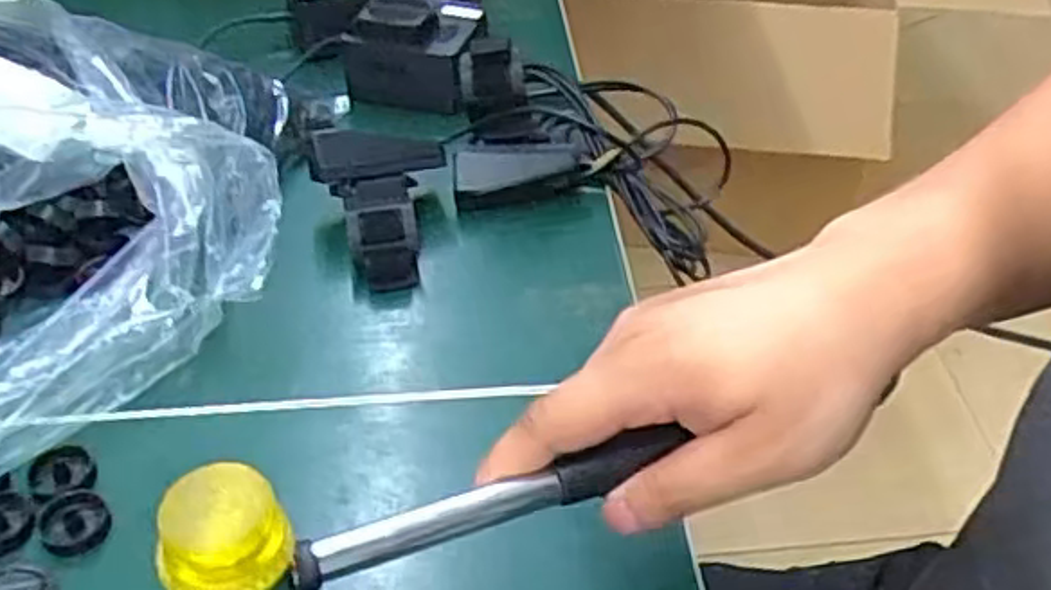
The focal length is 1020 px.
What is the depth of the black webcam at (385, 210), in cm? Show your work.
Edges: (376, 133), (376, 292)
Real size ~ 8.3 cm
Size in pixels = 292 - 133 = 159 px
Distance = focal length * real size / size in pixels = 1020 * 8.3 / 159 = 53.2 cm
